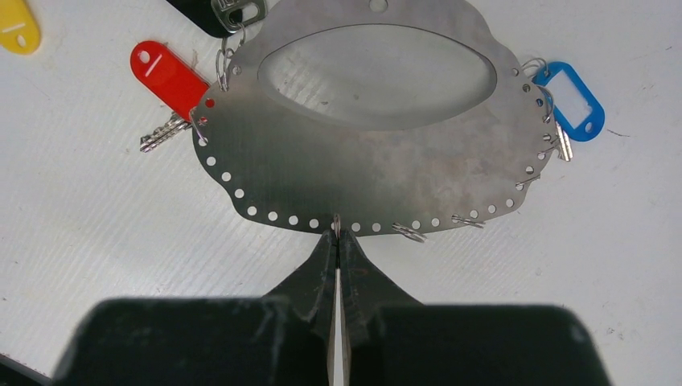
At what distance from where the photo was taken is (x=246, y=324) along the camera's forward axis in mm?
32

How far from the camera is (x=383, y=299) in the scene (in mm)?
77

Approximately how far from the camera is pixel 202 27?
0.17 m

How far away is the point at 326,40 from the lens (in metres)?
0.18

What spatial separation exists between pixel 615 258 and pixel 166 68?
284 millimetres

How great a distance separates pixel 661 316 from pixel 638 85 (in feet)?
0.50

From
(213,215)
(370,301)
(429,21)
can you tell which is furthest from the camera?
(213,215)

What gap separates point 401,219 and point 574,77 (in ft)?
0.39

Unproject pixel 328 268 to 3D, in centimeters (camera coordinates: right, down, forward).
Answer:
(-0.4, 2.1, 9.8)

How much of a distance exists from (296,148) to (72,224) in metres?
0.15

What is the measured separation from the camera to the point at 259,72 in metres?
0.17

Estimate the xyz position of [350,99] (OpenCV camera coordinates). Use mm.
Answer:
(5, -52, 188)

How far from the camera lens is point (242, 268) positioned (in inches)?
8.41

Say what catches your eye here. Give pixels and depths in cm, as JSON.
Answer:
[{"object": "perforated plate", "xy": [362, 172], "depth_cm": 17.9}]

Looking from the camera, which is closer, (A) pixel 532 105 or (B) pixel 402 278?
(A) pixel 532 105

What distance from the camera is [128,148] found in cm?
19.2

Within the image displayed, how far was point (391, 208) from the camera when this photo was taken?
18.0cm
